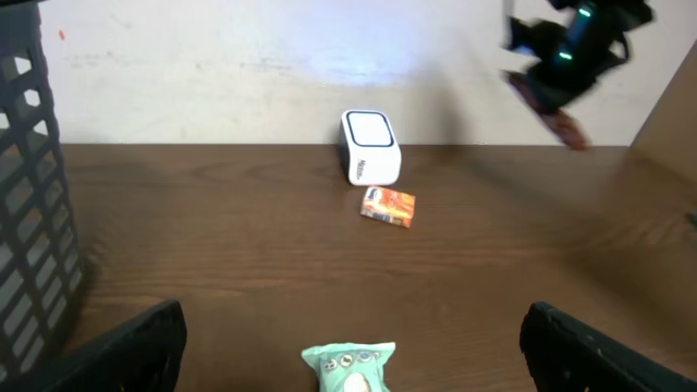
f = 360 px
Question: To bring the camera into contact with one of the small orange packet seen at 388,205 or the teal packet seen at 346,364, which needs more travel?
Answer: The small orange packet

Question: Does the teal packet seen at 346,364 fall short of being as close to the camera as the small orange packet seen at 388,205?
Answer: No

